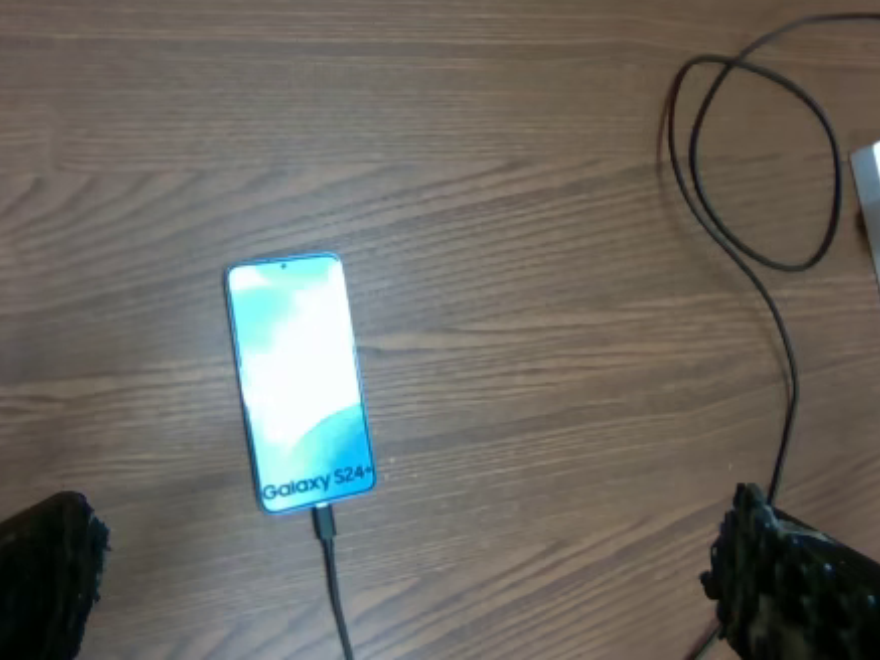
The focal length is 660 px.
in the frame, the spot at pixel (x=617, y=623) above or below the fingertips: below
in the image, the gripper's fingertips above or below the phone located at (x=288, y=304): below
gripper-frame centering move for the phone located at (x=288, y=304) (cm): 8.4 left; 11.8 down
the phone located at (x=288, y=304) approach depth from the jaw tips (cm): 30.7
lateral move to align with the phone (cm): 8.4 left
